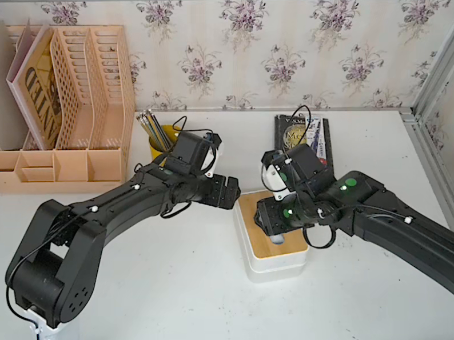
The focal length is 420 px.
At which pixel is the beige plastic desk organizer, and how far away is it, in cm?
(77, 82), 117.0 cm
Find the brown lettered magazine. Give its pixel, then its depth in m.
(38, 75), 0.954 m
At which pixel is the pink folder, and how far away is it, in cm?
(30, 36), 103.7 cm
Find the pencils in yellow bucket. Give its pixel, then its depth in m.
(152, 128), 0.988 m
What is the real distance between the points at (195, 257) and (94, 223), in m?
0.470
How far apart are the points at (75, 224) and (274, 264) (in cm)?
47.2
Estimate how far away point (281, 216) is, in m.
0.723
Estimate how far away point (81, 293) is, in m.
0.504
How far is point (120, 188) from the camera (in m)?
0.622
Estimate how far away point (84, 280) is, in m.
0.505
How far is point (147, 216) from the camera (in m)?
0.649
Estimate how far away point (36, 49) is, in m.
0.953
